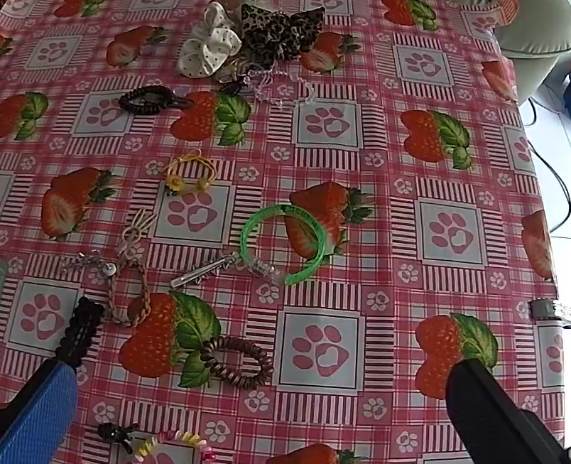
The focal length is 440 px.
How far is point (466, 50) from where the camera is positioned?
53.7 cm

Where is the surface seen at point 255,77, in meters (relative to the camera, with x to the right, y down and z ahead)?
(-0.033, -0.179, 0.482)

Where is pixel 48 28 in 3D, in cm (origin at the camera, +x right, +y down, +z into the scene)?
(-35.0, -30.9, 53.4)

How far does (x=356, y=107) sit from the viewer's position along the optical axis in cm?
46.9

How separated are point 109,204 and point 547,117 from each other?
142.3cm

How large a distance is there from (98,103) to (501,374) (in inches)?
20.25

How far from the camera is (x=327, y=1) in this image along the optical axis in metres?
0.565

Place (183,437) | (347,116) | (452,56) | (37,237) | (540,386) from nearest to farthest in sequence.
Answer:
(183,437), (540,386), (37,237), (347,116), (452,56)

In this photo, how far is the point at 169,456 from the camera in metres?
0.305

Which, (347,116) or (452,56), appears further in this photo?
(452,56)

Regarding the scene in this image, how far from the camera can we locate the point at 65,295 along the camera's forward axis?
1.179 feet

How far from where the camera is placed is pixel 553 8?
2.379 feet

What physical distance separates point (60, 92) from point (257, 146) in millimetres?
267

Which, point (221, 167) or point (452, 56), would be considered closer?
point (221, 167)

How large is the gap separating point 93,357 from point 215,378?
10.8 centimetres

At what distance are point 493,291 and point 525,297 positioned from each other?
3.9 cm

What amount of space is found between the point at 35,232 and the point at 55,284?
65mm

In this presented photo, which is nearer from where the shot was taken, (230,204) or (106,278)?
(106,278)

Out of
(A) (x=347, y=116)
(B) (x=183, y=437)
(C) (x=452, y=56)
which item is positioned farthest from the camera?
(C) (x=452, y=56)

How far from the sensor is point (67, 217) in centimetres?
39.5

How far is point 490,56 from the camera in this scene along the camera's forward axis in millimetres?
536

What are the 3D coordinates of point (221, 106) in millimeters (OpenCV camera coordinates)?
(-70, -138, 465)

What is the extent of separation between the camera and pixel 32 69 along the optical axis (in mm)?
494
